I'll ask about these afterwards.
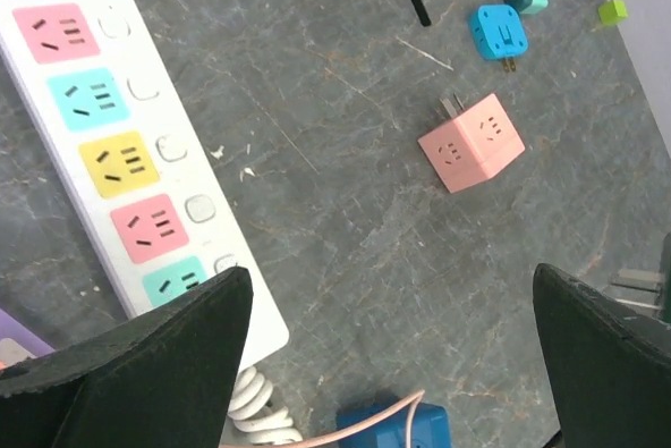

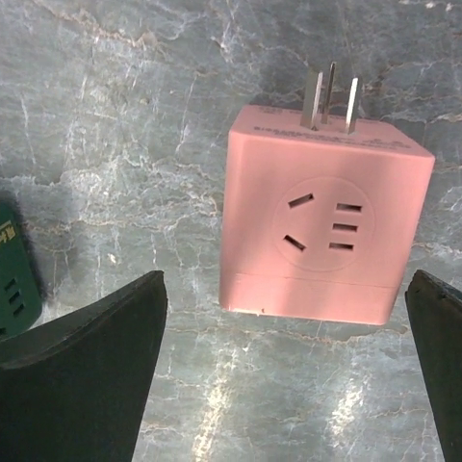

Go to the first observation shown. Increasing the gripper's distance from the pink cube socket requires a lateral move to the left.
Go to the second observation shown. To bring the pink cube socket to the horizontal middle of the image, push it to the left.
